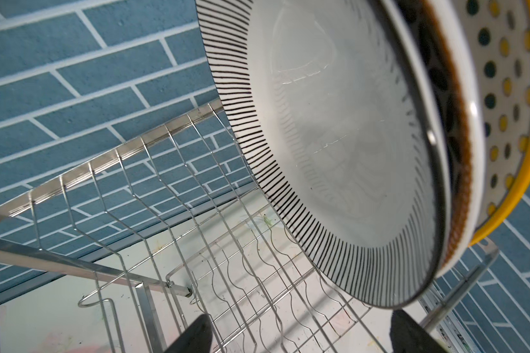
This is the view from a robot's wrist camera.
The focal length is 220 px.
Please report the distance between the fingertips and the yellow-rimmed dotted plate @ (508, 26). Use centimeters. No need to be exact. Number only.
12
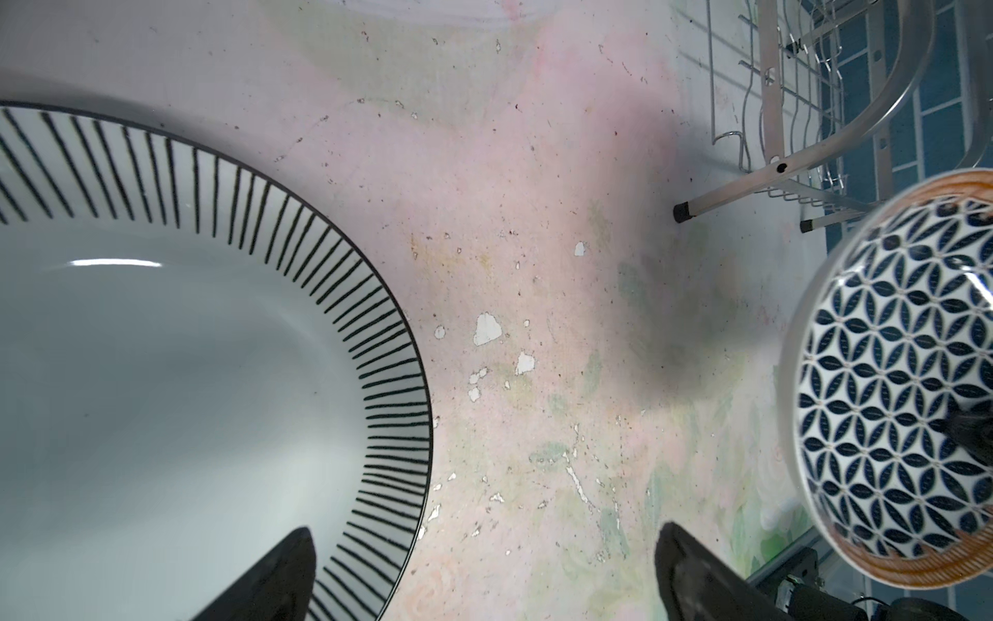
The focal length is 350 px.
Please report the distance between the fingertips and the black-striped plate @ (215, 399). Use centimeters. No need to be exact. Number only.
12
